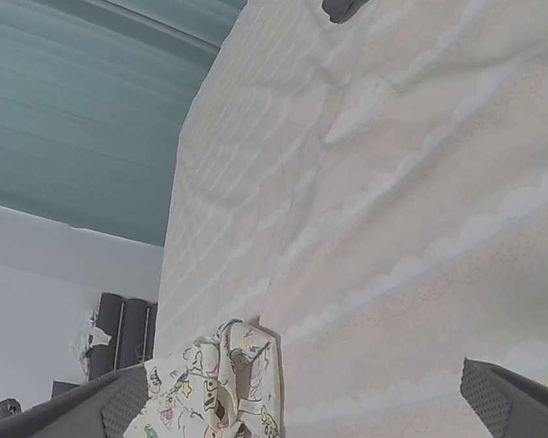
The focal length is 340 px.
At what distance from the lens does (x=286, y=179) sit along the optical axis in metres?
0.406

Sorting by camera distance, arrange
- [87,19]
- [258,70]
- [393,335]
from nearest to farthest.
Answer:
[393,335] → [258,70] → [87,19]

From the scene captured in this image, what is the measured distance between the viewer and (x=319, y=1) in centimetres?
48.2

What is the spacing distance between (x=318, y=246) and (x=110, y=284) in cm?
234.1

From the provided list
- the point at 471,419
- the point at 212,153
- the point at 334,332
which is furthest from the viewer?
the point at 212,153

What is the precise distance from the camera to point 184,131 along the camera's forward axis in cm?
138.2

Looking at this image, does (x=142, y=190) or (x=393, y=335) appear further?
(x=142, y=190)

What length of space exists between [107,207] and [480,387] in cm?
246.1

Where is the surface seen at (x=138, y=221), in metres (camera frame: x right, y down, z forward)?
(-0.989, 0.022, 2.371)

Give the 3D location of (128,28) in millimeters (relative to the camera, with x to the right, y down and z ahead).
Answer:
(-677, -860, 1344)

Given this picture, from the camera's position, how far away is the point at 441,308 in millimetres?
187

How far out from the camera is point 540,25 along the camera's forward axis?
0.153 metres

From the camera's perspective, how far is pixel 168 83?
63.04 inches

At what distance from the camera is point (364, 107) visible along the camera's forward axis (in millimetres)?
286

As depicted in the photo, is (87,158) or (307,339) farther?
(87,158)

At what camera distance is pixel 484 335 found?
6.21 inches

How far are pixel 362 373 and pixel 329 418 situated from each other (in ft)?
0.171

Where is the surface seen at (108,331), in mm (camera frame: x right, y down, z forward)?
(-1104, 751, 2073)

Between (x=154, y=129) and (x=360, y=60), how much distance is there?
1.726 m

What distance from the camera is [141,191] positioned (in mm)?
2166

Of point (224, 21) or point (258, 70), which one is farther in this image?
point (224, 21)

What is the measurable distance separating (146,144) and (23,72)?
78.9 centimetres

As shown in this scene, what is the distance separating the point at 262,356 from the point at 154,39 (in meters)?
1.550
